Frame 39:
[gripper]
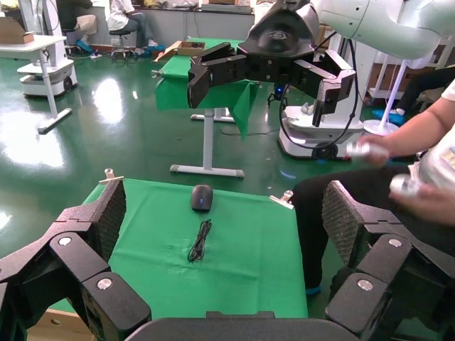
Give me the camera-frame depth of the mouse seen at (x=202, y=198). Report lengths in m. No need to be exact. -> Maybe 0.9 m.
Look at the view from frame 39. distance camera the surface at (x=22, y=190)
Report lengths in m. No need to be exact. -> 2.1 m or so.
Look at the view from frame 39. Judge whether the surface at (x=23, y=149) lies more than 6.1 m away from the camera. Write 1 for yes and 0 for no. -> 0
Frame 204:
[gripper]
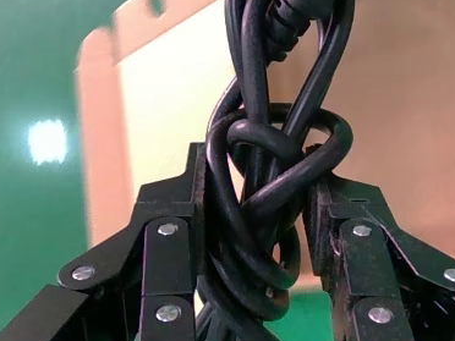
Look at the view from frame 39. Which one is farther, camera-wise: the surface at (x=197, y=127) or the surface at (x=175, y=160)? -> That's the surface at (x=197, y=127).
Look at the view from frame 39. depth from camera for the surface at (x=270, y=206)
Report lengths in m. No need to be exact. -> I'd estimate 0.9 m.
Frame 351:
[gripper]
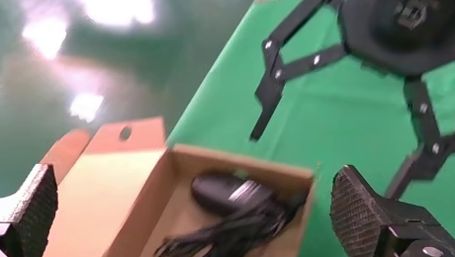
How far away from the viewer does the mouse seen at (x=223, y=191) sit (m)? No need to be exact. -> Its depth is about 0.5 m.
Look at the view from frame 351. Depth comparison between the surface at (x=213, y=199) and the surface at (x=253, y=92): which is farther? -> My answer is the surface at (x=253, y=92).
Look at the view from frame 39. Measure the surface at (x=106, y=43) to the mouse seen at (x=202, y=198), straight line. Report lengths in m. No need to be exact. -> They're about 5.2 m apart.
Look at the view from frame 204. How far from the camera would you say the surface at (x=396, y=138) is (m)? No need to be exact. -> Close to 0.4 m.
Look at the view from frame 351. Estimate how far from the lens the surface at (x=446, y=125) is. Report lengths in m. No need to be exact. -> I'd estimate 0.6 m.
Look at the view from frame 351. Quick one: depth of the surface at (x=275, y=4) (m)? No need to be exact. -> 0.8 m.
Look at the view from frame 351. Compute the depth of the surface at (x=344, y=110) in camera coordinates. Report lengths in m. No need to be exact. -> Roughly 0.6 m from the viewpoint.
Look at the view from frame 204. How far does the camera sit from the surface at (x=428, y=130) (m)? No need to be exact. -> Approximately 0.4 m.
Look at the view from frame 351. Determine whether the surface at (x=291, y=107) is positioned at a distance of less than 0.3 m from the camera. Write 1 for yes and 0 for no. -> 0
